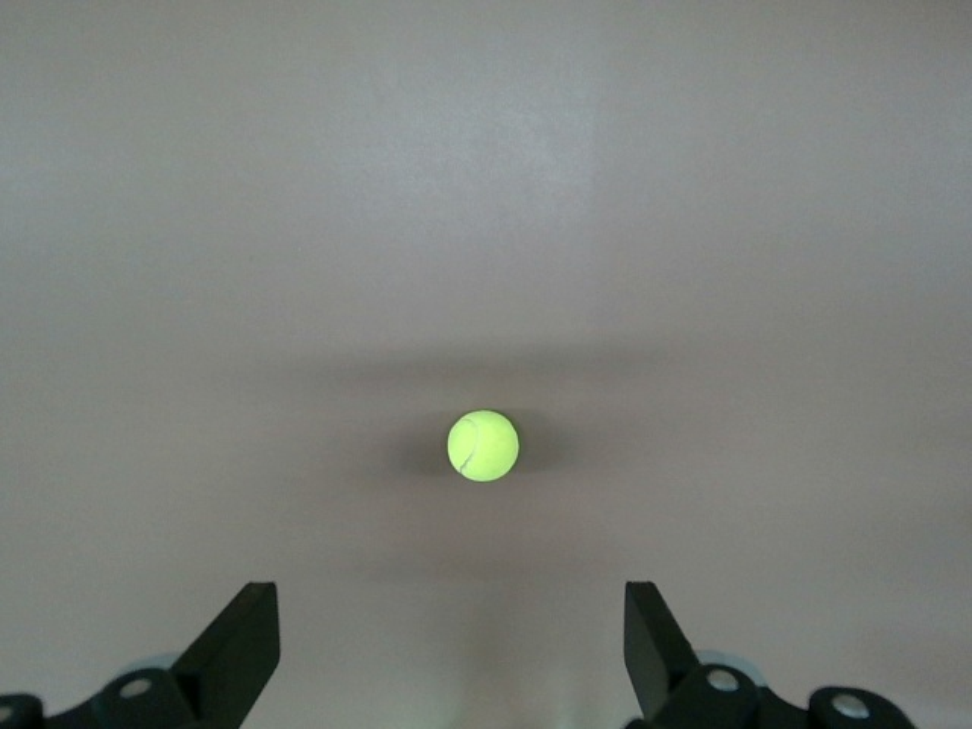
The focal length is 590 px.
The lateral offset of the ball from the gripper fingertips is 0.002 m right.
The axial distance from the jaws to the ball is 0.344 m.
